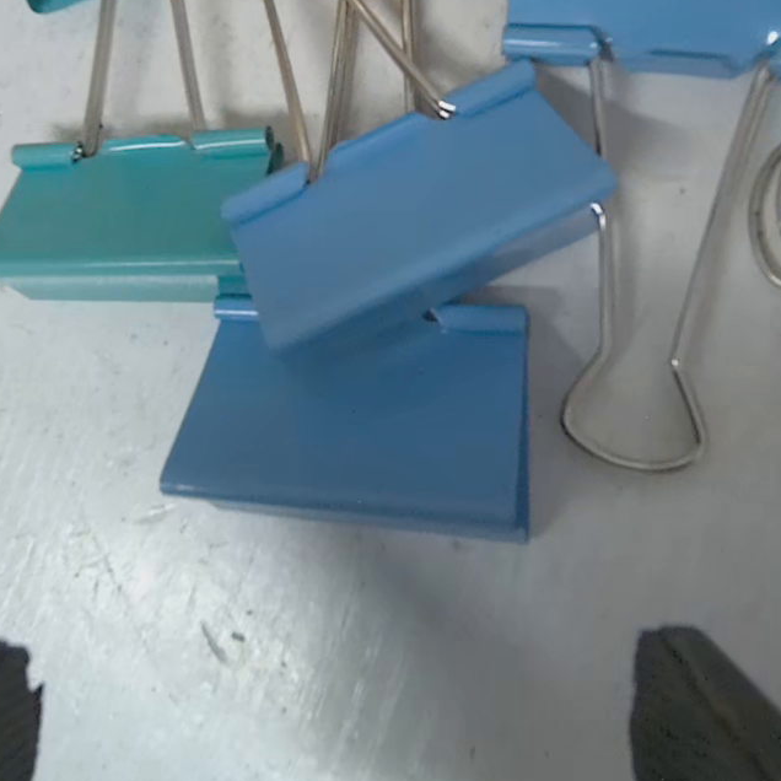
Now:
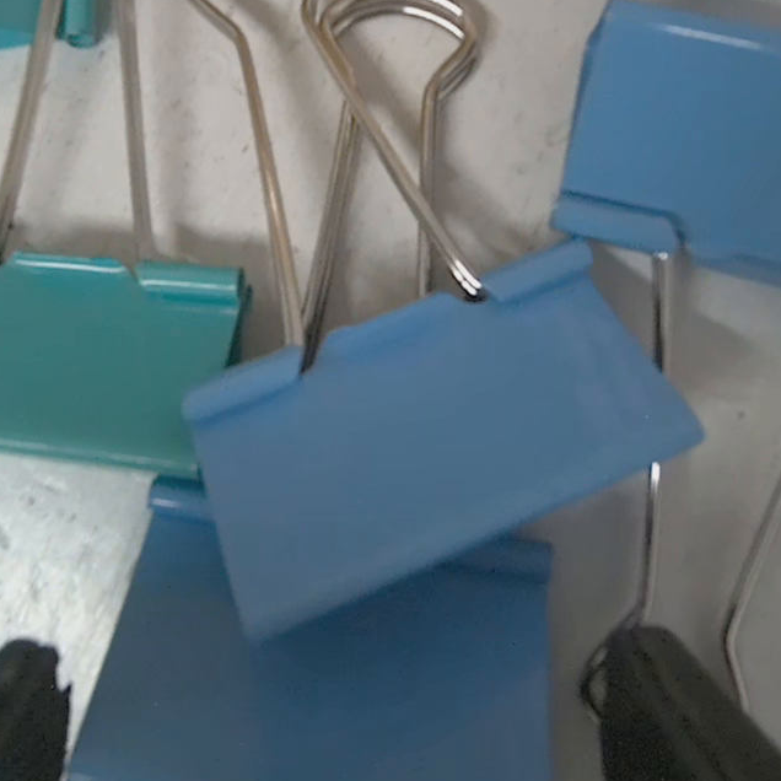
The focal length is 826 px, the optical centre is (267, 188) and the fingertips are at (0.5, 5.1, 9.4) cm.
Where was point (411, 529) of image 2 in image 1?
[393, 281]
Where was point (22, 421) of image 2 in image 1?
[117, 251]
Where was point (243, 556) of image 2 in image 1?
[269, 307]
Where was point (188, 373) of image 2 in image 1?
[228, 194]
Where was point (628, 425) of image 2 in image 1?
[560, 182]
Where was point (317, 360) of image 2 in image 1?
[321, 171]
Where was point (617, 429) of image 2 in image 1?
[551, 186]
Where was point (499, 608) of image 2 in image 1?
[486, 352]
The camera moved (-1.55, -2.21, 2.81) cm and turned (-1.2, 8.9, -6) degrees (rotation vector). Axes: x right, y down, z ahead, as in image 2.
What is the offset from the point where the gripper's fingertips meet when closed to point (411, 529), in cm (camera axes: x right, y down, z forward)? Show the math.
Match in image 1: (393, 281)
Lens distortion: small
With the camera's turn undone = (393, 281) rotated by (1.2, -8.9, 6) degrees = (254, 268)
Shift in y = 268 - 529 = -261 px
Pixels from centre = 268 - 188 = 80 px
Depth = (focal length × move down - pixels from centre × move ahead) / shift = (826 × (-2.21) - 80 × 2.81) / (-261) = (-1825.46 - 224.8) / (-261) = -2050.26 / (-261) = 7.9 cm
Right of the camera ≈ 1.4 cm
Down from the camera ≈ 3.0 cm
From the fingertips = (right, down, depth) - fingertips = (1.4, 3.0, 7.9) - (0.5, 5.1, 9.4) = (0.9, -2.1, -1.5) cm
Between the fingers? no
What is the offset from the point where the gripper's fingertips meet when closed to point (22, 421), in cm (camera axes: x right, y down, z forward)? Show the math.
Match in image 1: (117, 251)
Lens distortion: small
With the camera's turn undone = (117, 251) rotated by (1.2, -8.9, 6) degrees = (-25, 212)
Shift in y = 212 - 421 = -209 px
Pixels from centre = 212 - 188 = 24 px
Depth = (focal length × move down - pixels from centre × move ahead) / shift = (826 × (-2.21) - 24 × 2.81) / (-209) = (-1825.46 - 67.44) / (-209) = -1892.9 / (-209) = 9.1 cm
Right of the camera ≈ -2.7 cm
Down from the camera ≈ 2.4 cm
From the fingertips = (right, down, depth) - fingertips = (-2.7, 2.4, 9.1) - (0.5, 5.1, 9.4) = (-3.2, -2.7, -0.3) cm
Between the fingers? no
